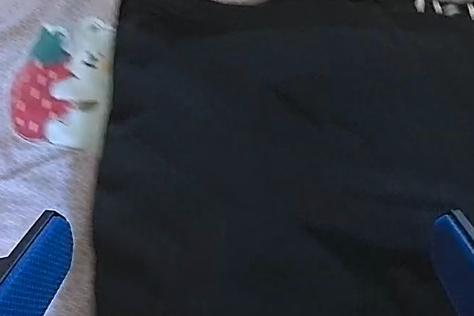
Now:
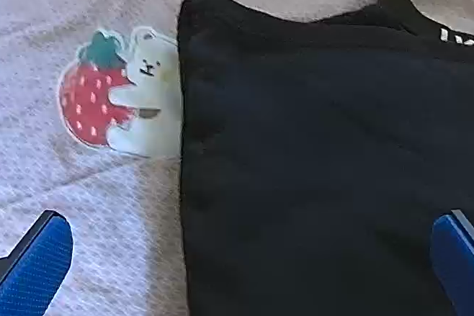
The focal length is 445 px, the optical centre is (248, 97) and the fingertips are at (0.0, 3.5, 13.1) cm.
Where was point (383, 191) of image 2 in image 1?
[322, 182]
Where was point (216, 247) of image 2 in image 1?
[130, 240]
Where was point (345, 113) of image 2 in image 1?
[280, 96]
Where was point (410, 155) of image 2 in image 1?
[359, 140]
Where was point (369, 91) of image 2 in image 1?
[312, 71]
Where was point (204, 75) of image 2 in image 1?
[131, 62]
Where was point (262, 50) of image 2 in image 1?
[197, 33]
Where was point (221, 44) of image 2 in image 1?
[152, 29]
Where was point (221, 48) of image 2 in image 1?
[152, 34]
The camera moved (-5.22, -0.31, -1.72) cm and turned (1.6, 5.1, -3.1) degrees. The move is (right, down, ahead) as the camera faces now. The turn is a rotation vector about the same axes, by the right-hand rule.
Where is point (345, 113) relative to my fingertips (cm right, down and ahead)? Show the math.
In image 1: (280, 96)
Lens distortion: small
Without the rotation = (280, 96) rotated by (-1.6, -5.1, 3.1) degrees = (240, 109)
Parallax in x = 240 − 345 = -105 px
Pixels from centre = 240 − 248 = -8 px
Depth = (focal length × move right − pixels from centre × move ahead) ÷ parallax = (445 × (-5.22) − (-8) × (-1.72)) ÷ (-105) = (-2322.9 − 13.76) ÷ (-105) = -2336.66 ÷ (-105) = 22.3 cm
Right of the camera = (x − centre x) × depth ÷ focal length = (345 − 248) × 22.3 ÷ 445 = 4.9 cm
Down from the camera = (y − centre y) × depth ÷ focal length = (113 − 97) × 22.3 ÷ 445 = 0.8 cm
Offset = (right, down, depth) − fingertips = (4.9, 0.8, 22.3) − (0.0, 3.5, 13.1) = (4.9, -2.7, 9.2) cm
If I closed now, would that point be between the fingertips? no
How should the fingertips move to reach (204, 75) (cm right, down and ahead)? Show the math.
In image 1: (131, 62)
Lens distortion: small
Without the rotation = (131, 62) rotated by (-1.6, -5.1, 3.1) degrees = (90, 66)
Parallax in x = 90 − 204 = -114 px
Pixels from centre = 90 − 248 = -158 px
Depth = (focal length × move right − pixels from centre × move ahead) ÷ parallax = (445 × (-5.22) − (-158) × (-1.72)) ÷ (-114) = (-2322.9 − 271.76) ÷ (-114) = -2594.66 ÷ (-114) = 22.8 cm
Right of the camera = (x − centre x) × depth ÷ focal length = (204 − 248) × 22.8 ÷ 445 = -2.3 cm
Down from the camera = (y − centre y) × depth ÷ focal length = (75 − 97) × 22.8 ÷ 445 = -1.1 cm
Offset = (right, down, depth) − fingertips = (-2.3, -1.1, 22.8) − (0.0, 3.5, 13.1) = (-2.3, -4.6, 9.7) cm
If I closed now, would that point be between the fingertips? no
